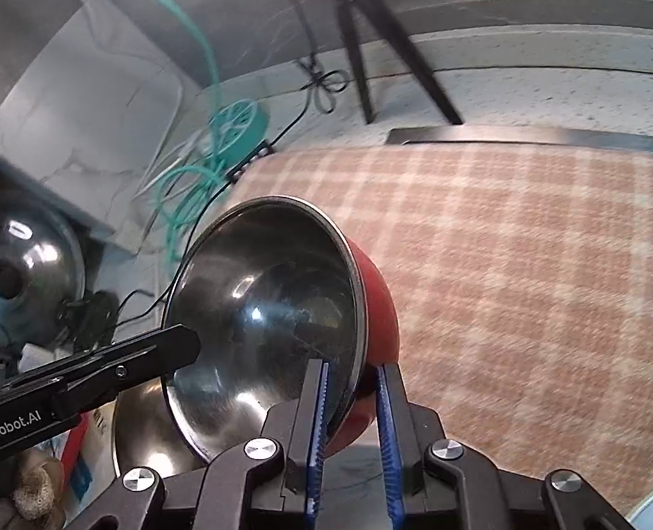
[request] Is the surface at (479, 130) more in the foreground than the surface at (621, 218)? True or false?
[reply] false
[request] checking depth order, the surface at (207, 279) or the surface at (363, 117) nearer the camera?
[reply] the surface at (207, 279)
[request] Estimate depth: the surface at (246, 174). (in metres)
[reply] approximately 0.431 m
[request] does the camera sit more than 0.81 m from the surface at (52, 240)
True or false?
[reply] false
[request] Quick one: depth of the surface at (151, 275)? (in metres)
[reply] approximately 0.515 m
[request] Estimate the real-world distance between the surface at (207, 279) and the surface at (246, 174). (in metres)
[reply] approximately 0.281 m
